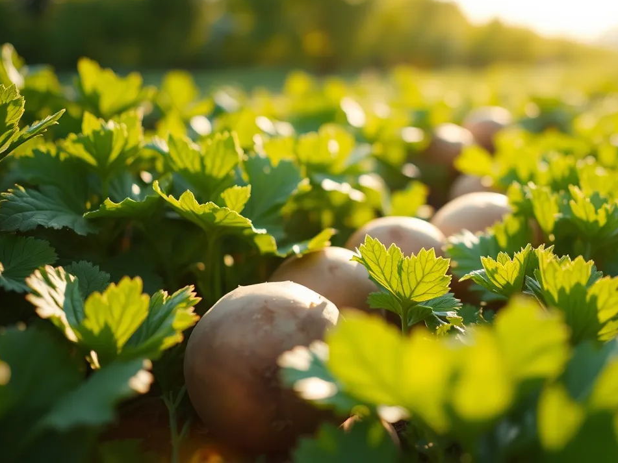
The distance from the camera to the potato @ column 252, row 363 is 33.6 centimetres.
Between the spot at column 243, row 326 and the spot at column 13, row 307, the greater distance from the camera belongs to the spot at column 13, row 307.
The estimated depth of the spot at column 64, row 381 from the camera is 26.7 centimetres.
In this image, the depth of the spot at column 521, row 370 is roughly 23.6 centimetres.
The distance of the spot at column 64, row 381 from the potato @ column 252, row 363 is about 9.3 centimetres.
